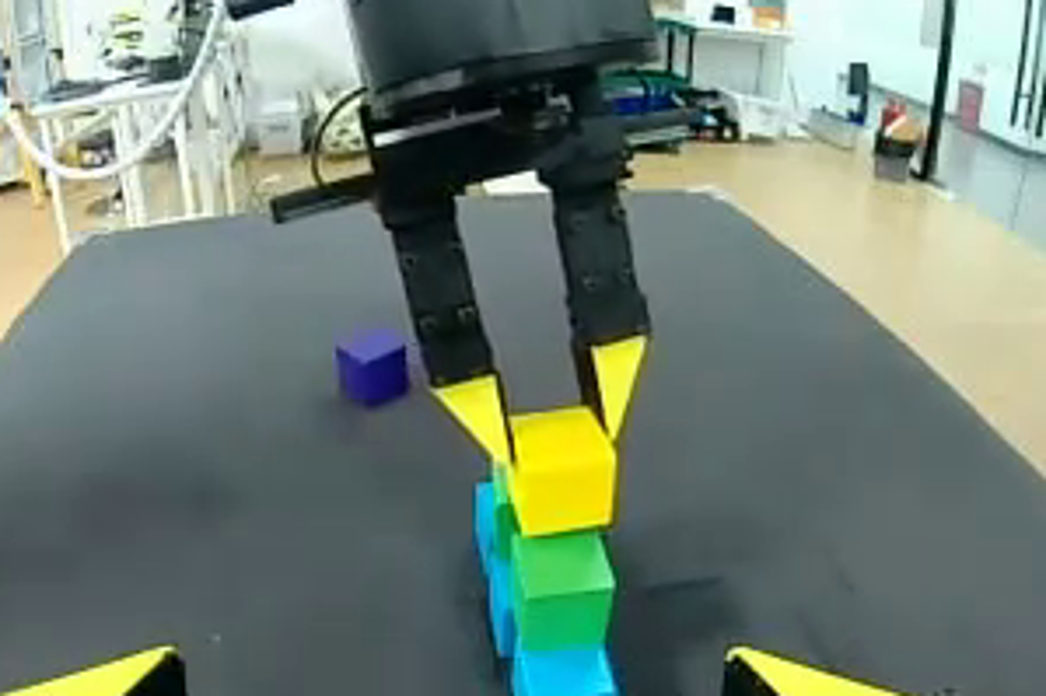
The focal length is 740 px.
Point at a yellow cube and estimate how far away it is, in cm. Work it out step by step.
Position in the image: (564, 452)
Edge pixels: (555, 409), (572, 530)
Size in pixels = √((572 − 555)² + (530 − 409)²) = 122 px
Actual size ≈ 4.1 cm
Distance from the camera = focal length × actual size / size in pixels = 740 × 4.1 / 122 = 24.9 cm
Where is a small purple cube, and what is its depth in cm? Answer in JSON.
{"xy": [369, 358], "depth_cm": 40.7}
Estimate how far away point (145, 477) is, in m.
0.362
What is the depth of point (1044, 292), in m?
2.513
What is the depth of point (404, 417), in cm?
41.0
